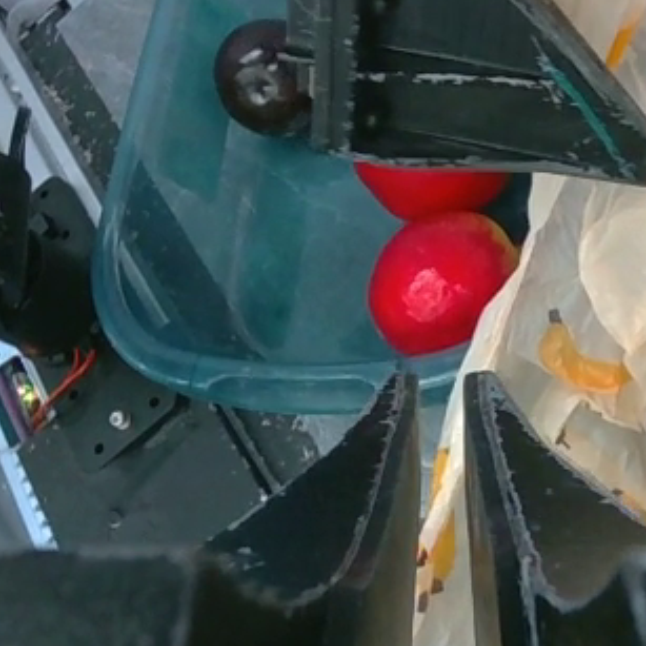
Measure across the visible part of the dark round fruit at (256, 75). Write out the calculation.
Real size ≈ 6.2 cm
Opposite edges: (240, 25), (274, 133)
Size in pixels = √((274 − 240)² + (133 − 25)²) = 113 px
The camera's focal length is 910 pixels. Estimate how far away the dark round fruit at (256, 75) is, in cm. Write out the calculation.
Depth = focal length × real size ÷ size in pixels = 910 × 6.2 ÷ 113 = 49.9 cm
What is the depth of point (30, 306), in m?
0.469
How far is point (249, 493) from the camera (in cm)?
46.6
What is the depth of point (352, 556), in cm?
7.6
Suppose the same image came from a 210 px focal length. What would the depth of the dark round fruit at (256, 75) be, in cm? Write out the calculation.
Depth = focal length × real size ÷ size in pixels = 210 × 6.2 ÷ 113 = 11.5 cm
